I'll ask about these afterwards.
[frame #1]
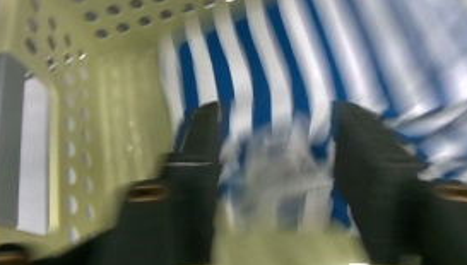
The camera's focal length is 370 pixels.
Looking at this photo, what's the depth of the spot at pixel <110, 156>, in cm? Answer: 22.7
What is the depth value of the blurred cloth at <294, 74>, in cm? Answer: 23.0
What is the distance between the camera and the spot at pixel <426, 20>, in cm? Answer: 23.4
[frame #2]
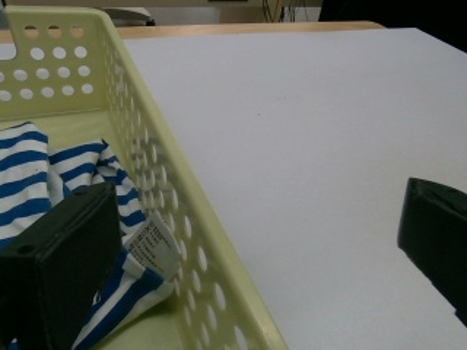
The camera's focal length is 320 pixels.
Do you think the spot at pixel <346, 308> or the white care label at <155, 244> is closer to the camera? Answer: white care label at <155, 244>
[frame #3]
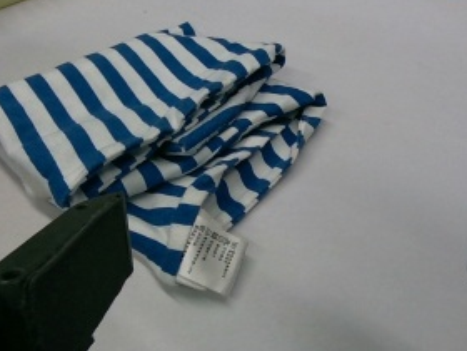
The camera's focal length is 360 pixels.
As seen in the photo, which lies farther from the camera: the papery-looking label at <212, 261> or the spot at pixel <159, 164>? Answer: spot at pixel <159, 164>
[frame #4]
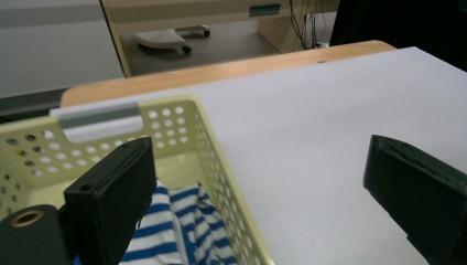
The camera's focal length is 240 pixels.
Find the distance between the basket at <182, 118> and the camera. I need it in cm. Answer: 29.6
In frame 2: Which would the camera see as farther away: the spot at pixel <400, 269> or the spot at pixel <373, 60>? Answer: spot at pixel <373, 60>
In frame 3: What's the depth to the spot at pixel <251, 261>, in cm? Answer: 15.5
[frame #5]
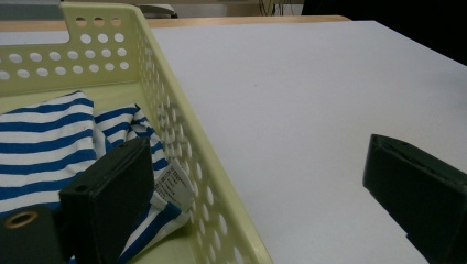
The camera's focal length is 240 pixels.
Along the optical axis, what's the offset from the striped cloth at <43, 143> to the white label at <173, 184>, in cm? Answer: -3.0
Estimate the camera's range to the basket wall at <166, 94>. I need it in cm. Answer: 16.5
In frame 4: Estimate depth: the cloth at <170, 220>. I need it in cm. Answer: 21.9
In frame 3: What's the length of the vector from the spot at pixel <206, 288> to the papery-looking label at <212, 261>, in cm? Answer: 1.1
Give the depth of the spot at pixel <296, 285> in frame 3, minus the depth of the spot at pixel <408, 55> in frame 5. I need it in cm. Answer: -32.5
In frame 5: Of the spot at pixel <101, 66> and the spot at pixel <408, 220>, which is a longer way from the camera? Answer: spot at pixel <101, 66>
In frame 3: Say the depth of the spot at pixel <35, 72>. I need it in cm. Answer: 29.2
